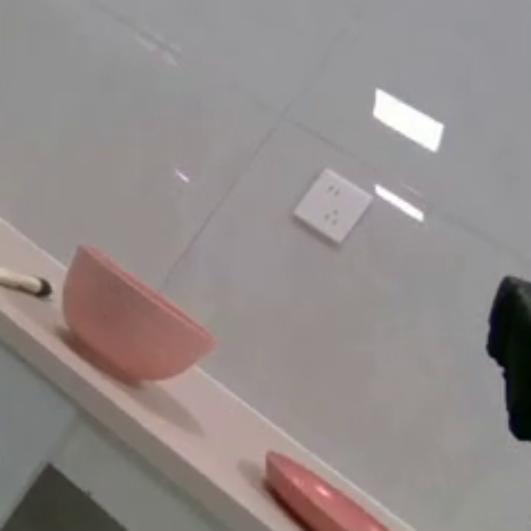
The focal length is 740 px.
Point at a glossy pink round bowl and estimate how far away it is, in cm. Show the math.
Location: (138, 336)
Edges: (65, 283), (185, 370)
Span in the image = sqrt((185 - 65)^2 + (370 - 283)^2) = 148 px
True span: about 12.3 cm
Distance from the camera = focal length * true span / span in the image = 740 * 12.3 / 148 = 61.5 cm
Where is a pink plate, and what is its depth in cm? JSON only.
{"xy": [298, 496], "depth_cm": 55.7}
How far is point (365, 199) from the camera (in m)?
1.073
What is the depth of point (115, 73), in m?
1.218
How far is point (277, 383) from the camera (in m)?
1.074
